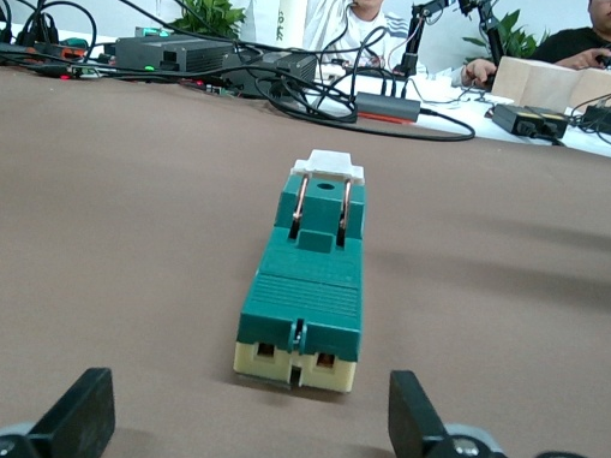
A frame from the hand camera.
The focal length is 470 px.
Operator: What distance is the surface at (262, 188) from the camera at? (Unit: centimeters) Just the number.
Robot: 35.5
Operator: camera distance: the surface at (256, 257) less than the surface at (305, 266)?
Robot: no
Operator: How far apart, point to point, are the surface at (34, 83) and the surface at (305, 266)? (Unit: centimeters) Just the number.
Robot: 58.4
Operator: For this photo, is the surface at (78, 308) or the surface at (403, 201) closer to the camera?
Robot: surface at (78, 308)
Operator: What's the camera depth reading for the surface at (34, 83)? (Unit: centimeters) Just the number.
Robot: 60.2
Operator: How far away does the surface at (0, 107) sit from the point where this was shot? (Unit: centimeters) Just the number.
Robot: 47.3
